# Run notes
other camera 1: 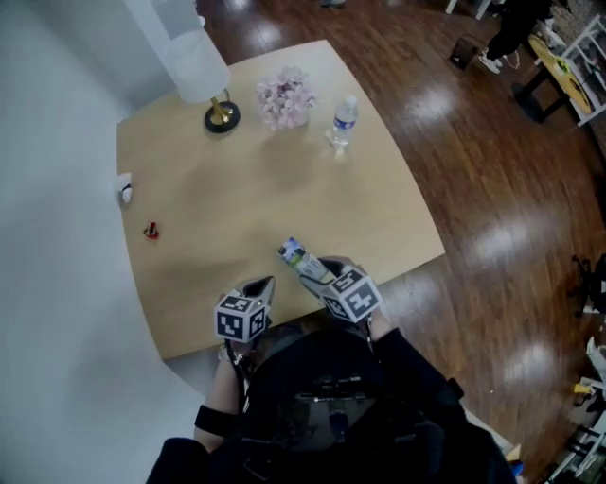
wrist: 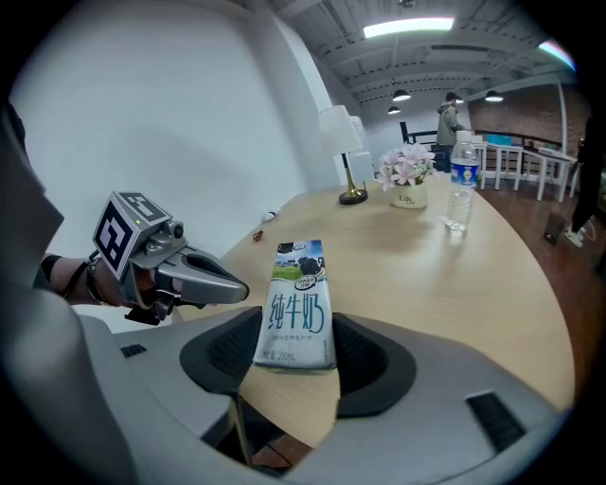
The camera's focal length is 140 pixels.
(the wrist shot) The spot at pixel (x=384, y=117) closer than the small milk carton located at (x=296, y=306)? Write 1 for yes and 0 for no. 0
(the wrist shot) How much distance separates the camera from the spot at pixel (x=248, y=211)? 28.3 inches
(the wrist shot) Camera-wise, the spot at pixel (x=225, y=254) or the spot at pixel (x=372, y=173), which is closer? the spot at pixel (x=225, y=254)
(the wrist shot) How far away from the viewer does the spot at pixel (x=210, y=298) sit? 5.3 inches
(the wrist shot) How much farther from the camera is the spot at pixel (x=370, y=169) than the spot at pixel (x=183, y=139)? 43.5 inches
